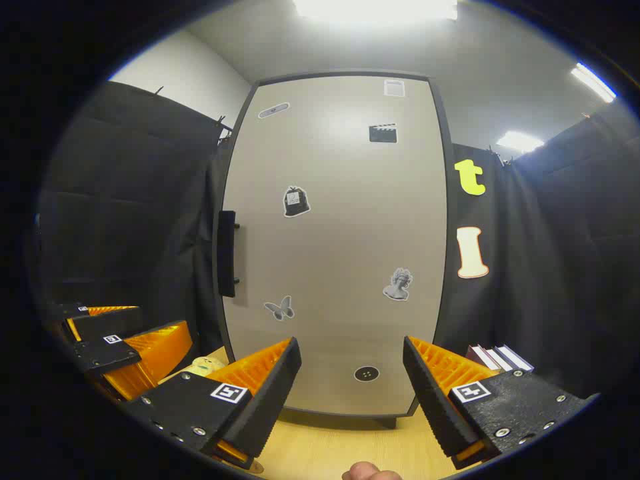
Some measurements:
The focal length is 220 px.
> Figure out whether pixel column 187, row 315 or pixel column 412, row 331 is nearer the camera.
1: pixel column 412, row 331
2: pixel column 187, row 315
1
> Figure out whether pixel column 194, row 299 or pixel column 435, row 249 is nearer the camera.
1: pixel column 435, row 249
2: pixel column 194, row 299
1
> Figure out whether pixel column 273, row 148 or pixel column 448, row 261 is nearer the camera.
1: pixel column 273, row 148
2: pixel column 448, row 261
2
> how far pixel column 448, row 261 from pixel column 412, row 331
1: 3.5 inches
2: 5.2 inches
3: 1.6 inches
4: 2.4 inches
2
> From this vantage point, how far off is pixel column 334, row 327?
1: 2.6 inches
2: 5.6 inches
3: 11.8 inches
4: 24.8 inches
3
